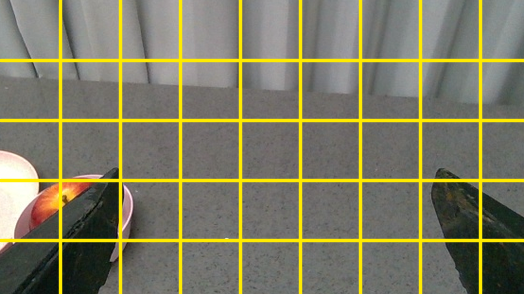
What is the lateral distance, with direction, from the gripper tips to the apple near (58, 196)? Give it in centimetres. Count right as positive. -20.2
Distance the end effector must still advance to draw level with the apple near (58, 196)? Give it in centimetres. 21.3
